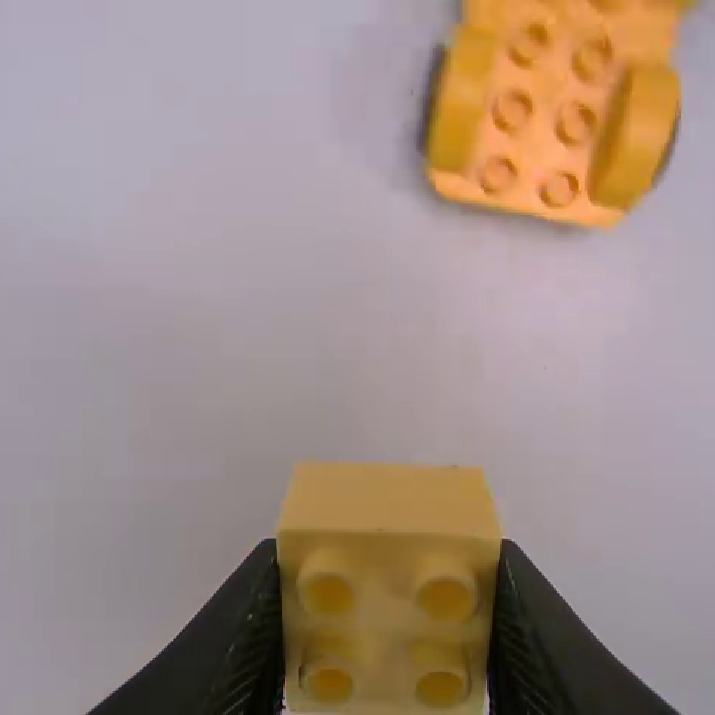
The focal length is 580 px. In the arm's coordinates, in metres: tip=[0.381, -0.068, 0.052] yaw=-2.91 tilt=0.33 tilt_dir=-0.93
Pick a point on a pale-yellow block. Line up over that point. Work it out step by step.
Pale-yellow block: pixel (389, 501)
Where the gripper would land: (380, 574)
Gap right in the picture ≈ 0.002 m
Gap up in the picture ≈ 0.013 m
Picture right, in the arm's axes = (cos(yaw), sin(yaw)) = (cos(-2.91), sin(-2.91)) = (-0.973, -0.230)
Picture up, in the arm's axes = (-sin(yaw), cos(yaw)) = (0.230, -0.973)
Move = gap right × picture right + gap up × picture up = 0.002 × (-0.973, -0.230) + 0.013 × (0.230, -0.973) = (0.001, -0.013) m
Target = tip + move = (0.381, -0.068) + (0.001, -0.013) = (0.382, -0.081) m
Distance to move = √(0.001² + (-0.013)²) = 0.013 m
Lined up before moving (within 0.02 m)? 0.013 < 0.02, so yes
